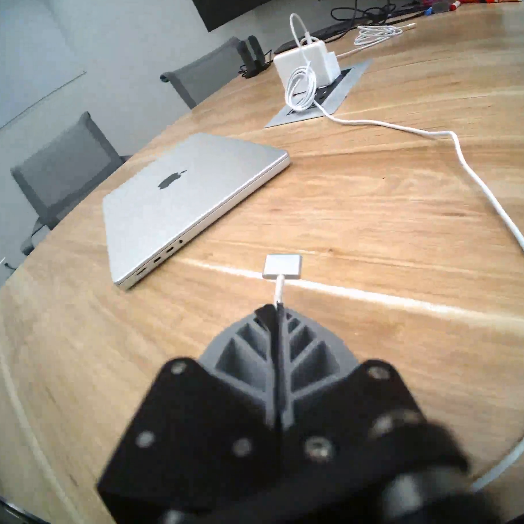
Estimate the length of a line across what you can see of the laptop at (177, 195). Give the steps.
Actual size ≈ 22.1 cm
Endpoints: (107, 249), (248, 141)
Size in pixels = √((248 − 107)² + (249 − 141)²) = 178 px
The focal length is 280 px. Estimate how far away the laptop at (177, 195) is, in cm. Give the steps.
Depth = focal length × actual size ÷ size in pixels = 280 × 22.1 ÷ 178 = 34.8 cm
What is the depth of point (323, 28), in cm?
111.6
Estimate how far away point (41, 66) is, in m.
1.693
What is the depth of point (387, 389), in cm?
6.7
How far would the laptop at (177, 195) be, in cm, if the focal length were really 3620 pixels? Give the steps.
Depth = focal length × actual size ÷ size in pixels = 3620 × 22.1 ÷ 178 = 449.4 cm
